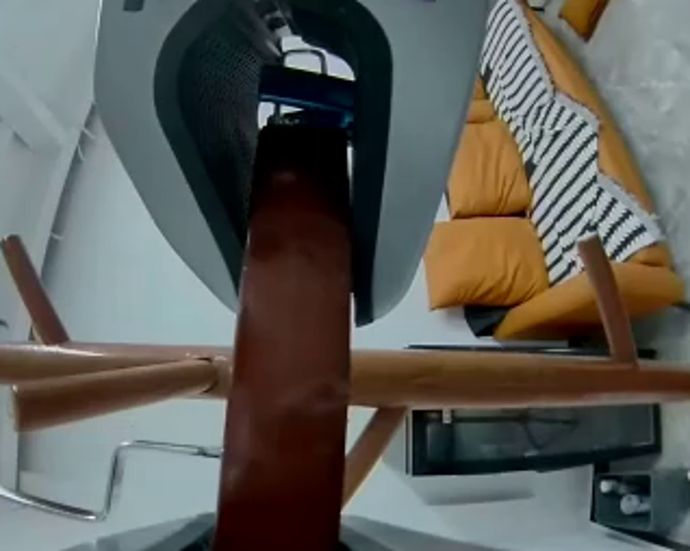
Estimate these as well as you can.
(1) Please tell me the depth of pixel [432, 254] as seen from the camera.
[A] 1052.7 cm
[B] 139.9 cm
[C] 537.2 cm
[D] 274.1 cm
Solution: B
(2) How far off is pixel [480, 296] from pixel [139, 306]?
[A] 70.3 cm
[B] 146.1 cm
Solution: B
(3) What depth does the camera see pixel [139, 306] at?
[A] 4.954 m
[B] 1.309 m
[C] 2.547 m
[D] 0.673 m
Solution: B
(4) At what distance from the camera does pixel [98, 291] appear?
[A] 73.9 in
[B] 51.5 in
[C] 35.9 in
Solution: B
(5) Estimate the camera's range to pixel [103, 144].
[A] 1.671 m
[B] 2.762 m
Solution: A
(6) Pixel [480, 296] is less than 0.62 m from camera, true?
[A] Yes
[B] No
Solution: B
